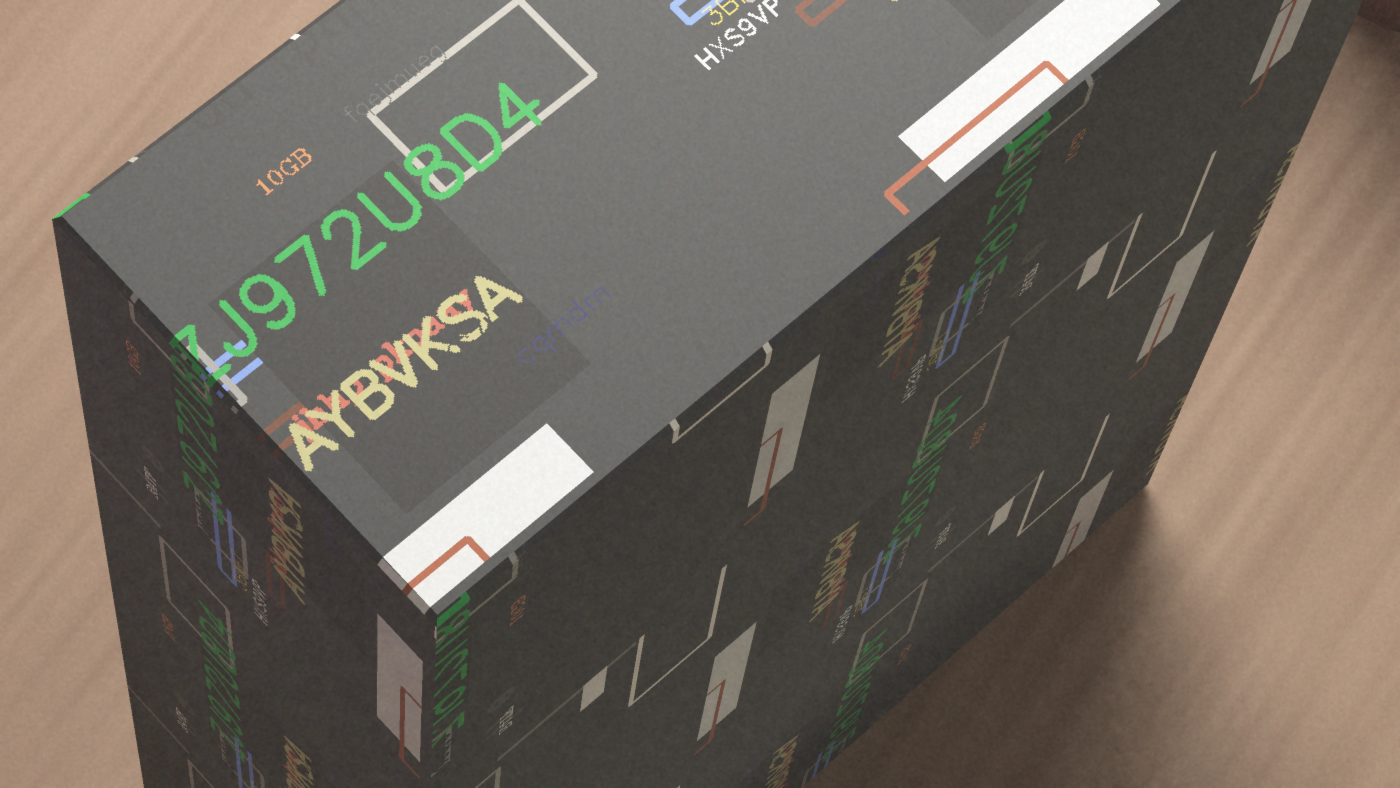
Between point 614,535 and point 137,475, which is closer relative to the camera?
point 614,535

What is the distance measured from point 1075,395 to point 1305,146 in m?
0.139

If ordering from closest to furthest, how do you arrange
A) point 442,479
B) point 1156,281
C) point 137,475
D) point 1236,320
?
point 442,479, point 137,475, point 1156,281, point 1236,320

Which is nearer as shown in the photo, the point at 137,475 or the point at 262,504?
the point at 262,504

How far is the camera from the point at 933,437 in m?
0.539

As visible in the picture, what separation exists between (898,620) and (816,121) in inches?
6.53

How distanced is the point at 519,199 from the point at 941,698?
0.229 metres

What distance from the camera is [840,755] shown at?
2.165 ft

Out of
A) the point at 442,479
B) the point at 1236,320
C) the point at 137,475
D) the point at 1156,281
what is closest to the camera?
the point at 442,479

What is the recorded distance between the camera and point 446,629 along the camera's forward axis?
17.25 inches

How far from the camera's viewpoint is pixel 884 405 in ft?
1.662

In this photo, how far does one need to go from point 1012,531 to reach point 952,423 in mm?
87

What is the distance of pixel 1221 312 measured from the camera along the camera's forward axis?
618mm

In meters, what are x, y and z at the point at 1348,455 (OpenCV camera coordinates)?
(0.105, 0.010, 0.686)

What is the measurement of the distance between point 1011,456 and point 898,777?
9.1 cm

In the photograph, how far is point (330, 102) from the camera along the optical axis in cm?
45.7

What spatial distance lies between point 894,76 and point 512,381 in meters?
0.056

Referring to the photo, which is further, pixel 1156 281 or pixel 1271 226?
pixel 1271 226

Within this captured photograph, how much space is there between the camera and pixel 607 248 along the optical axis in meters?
0.452

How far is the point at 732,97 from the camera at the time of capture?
18.14 inches

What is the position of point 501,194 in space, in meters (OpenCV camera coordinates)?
(-0.021, -0.021, 0.454)

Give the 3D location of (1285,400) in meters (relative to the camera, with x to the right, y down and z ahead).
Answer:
(0.096, 0.001, 0.689)

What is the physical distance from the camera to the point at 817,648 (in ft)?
1.920
